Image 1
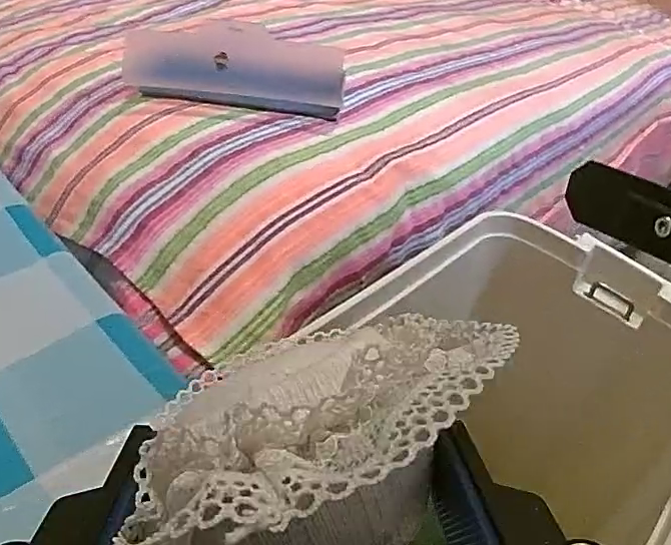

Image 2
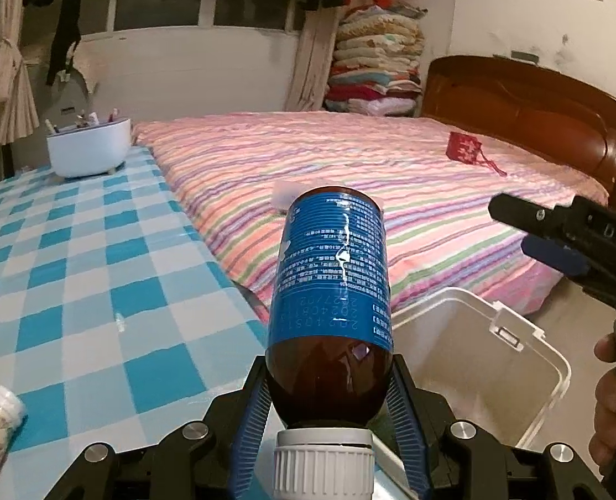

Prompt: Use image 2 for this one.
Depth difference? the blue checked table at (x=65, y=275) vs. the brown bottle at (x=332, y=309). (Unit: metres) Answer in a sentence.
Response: The blue checked table at (x=65, y=275) is 0.235 m farther back.

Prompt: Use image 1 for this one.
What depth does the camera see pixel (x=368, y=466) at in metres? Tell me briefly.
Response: Roughly 0.090 m from the viewpoint.

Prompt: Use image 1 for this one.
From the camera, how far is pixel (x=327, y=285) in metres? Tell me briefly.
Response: Depth: 0.333 m.

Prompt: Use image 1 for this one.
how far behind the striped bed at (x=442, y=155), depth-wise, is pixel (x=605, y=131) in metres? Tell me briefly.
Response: About 0.240 m.

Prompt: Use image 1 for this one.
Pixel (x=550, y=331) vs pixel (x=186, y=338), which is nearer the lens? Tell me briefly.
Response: Pixel (x=186, y=338), it seems.

